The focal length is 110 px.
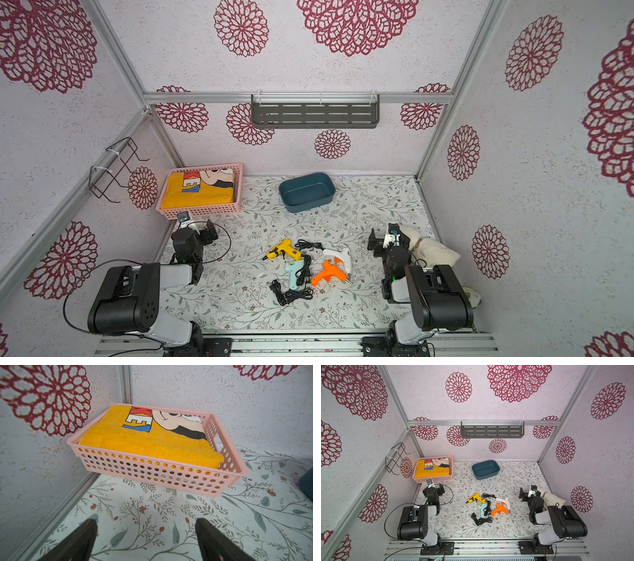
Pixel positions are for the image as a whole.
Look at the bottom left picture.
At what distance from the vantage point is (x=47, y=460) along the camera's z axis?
22.4 cm

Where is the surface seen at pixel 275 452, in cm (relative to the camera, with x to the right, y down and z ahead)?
(38.9, -2.8, 33.6)

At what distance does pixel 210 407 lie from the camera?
1.158ft

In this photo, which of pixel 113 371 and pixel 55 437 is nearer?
pixel 55 437

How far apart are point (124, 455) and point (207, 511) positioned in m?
0.185

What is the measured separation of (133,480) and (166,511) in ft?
0.314

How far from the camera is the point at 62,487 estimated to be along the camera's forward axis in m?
0.249

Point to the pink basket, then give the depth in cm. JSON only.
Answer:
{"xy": [152, 473], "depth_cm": 21.6}

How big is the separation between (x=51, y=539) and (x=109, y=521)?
0.089m

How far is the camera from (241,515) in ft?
0.667

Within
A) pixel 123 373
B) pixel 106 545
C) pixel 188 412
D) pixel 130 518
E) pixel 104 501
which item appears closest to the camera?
pixel 106 545

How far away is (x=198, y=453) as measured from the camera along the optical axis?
7.62 inches

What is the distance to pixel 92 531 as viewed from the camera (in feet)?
0.286

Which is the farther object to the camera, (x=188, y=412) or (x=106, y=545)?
(x=188, y=412)

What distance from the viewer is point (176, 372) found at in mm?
330

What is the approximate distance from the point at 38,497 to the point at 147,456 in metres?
0.230

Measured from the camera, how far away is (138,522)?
19.2 centimetres

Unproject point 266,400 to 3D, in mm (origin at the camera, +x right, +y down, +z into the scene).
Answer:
(325, -158, 302)
